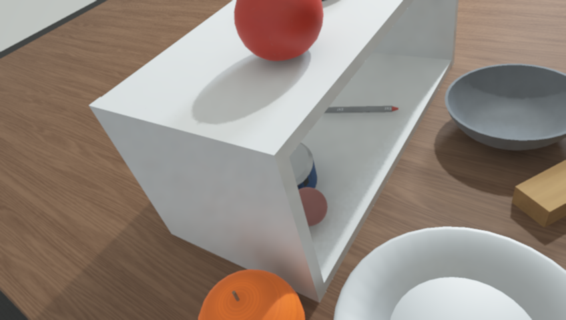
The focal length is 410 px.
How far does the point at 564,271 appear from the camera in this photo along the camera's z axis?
305 millimetres

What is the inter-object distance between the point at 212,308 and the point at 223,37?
9.18 inches

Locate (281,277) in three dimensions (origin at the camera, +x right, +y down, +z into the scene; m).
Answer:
(-0.001, 0.102, 0.355)

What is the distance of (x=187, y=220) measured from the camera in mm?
387

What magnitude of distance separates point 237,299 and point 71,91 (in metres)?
0.648

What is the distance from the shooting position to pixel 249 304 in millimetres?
279

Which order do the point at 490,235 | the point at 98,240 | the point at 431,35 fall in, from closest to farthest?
the point at 490,235
the point at 98,240
the point at 431,35

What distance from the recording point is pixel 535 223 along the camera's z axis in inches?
14.16

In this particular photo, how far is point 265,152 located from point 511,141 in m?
0.268

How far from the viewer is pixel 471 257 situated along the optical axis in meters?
0.337

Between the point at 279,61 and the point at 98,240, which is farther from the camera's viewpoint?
the point at 98,240

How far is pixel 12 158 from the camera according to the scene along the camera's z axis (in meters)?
0.632

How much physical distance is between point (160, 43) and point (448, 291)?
730 mm

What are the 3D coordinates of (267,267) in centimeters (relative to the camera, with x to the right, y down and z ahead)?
(-1.3, 9.5, 35.8)

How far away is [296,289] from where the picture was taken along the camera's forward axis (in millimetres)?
356

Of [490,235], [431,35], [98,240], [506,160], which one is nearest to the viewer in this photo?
[490,235]

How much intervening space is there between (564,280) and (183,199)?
11.99 inches

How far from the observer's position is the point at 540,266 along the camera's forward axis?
314mm

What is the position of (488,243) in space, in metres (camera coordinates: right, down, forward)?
(0.170, 0.069, 0.337)

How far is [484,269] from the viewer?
330mm

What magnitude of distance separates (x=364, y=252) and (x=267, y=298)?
126mm

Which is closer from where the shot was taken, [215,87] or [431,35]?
[215,87]

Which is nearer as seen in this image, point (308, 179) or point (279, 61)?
point (279, 61)
